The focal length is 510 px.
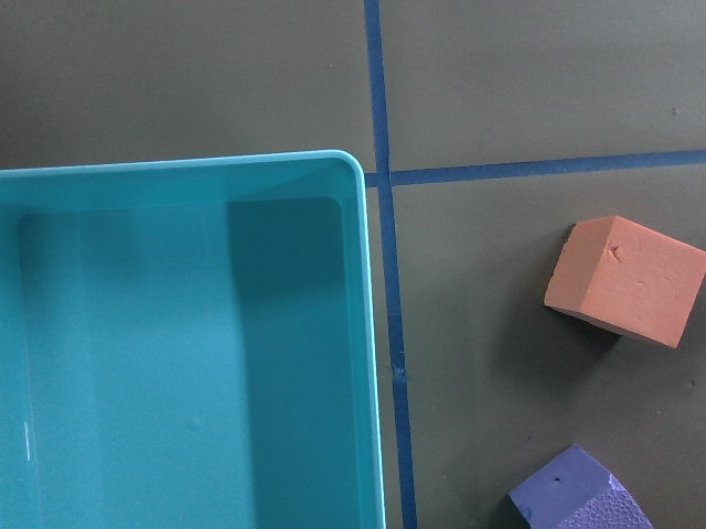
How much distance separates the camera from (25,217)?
0.35 m

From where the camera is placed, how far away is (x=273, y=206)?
353 millimetres

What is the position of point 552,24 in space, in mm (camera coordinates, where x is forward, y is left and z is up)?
(356, -138, 169)

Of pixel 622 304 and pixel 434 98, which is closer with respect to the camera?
pixel 622 304

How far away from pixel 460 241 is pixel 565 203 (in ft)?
0.26

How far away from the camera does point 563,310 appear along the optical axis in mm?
331

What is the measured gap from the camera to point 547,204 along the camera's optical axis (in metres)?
0.36

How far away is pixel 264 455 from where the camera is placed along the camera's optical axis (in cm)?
35.8

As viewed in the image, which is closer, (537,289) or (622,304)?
(622,304)

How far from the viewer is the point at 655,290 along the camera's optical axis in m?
0.30

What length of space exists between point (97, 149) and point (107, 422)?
18.8 cm

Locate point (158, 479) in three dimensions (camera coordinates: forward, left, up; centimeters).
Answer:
(35.6, 13.6, -14.8)

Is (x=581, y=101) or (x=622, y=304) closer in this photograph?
(x=622, y=304)

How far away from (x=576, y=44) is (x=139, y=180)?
0.30 meters

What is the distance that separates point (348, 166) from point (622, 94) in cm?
22.7

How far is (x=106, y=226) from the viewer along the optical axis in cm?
35.0

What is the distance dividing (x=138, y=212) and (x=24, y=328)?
0.11m

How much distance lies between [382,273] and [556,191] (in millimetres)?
135

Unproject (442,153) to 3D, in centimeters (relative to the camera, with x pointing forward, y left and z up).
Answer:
(35.7, -6.2, 7.9)

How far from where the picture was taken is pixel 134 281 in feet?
1.15

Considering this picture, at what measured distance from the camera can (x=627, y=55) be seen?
1.176 feet
